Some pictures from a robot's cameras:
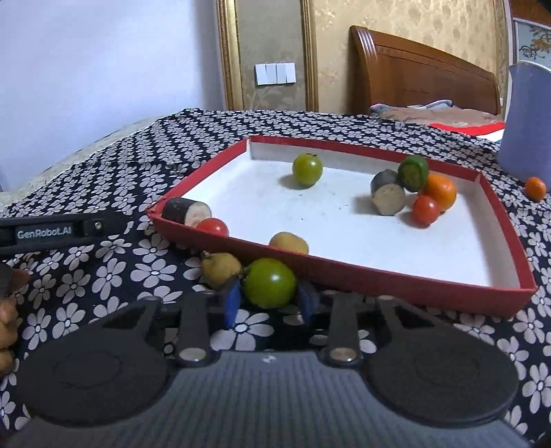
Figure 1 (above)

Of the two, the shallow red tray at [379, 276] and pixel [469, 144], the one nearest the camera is the shallow red tray at [379, 276].
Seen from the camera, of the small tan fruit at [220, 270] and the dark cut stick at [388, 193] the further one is the dark cut stick.
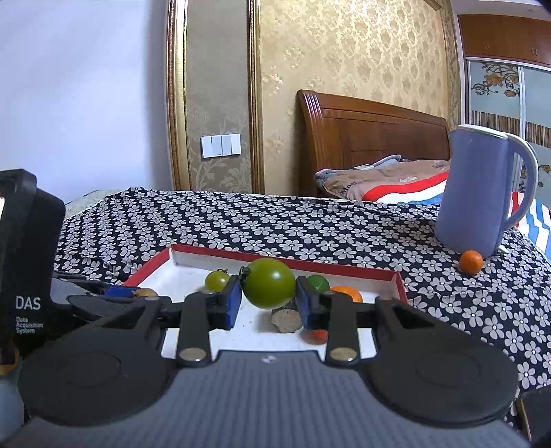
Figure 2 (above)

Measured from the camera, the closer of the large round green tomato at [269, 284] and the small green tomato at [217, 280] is the large round green tomato.
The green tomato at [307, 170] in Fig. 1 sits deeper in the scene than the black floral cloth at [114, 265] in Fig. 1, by 8.1 cm.
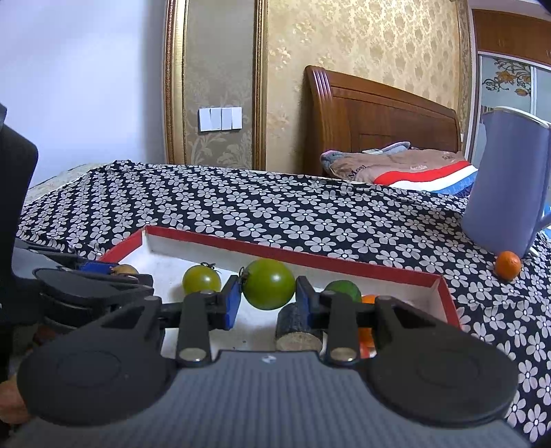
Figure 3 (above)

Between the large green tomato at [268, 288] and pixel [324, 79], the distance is 118.5 cm.
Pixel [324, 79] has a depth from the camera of 106.1 cm.
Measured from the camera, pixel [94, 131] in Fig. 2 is 83.2 cm away.
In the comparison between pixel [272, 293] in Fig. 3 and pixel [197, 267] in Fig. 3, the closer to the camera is pixel [272, 293] in Fig. 3.
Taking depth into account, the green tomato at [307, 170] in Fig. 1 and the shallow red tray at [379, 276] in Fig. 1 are 16.0 cm apart.
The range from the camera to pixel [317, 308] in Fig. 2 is 9.3 cm.
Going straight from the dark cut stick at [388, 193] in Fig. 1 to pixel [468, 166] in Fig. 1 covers 26.0 cm.
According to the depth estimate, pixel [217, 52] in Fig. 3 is 82.6 cm from the camera.
